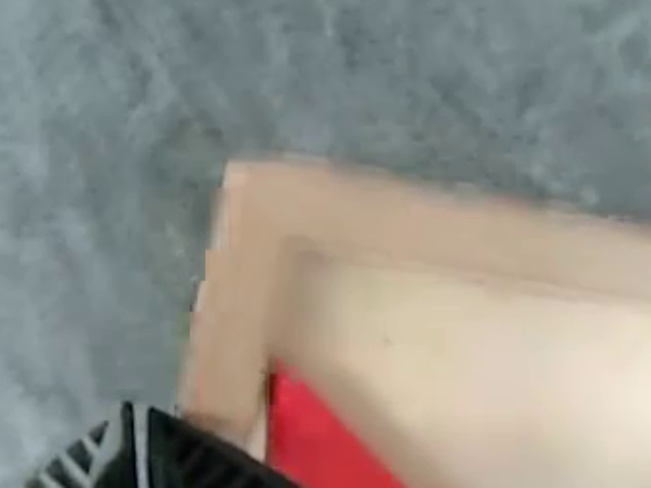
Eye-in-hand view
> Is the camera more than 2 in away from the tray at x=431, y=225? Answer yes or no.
Yes.
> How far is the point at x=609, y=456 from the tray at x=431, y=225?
Roughly 2.0 in.
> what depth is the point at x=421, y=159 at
Roughly 5.0 in.
